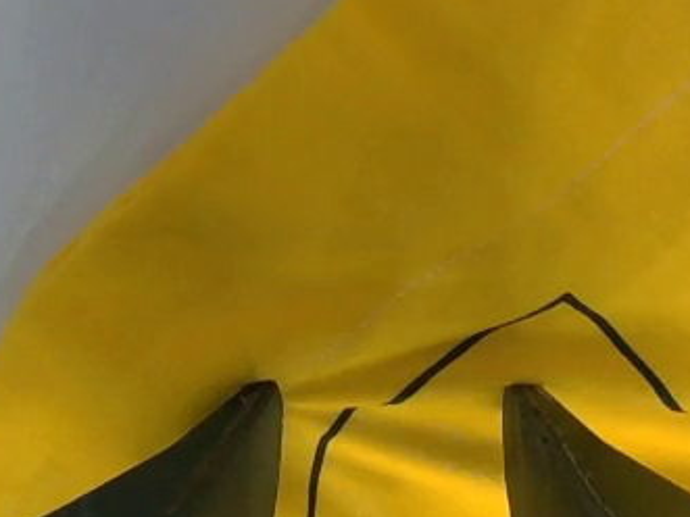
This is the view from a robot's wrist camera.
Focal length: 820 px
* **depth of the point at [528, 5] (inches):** 3.9
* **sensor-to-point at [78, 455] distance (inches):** 5.6
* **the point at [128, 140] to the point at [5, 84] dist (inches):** 0.7
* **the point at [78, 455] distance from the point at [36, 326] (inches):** 1.2
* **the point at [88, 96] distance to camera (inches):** 4.2
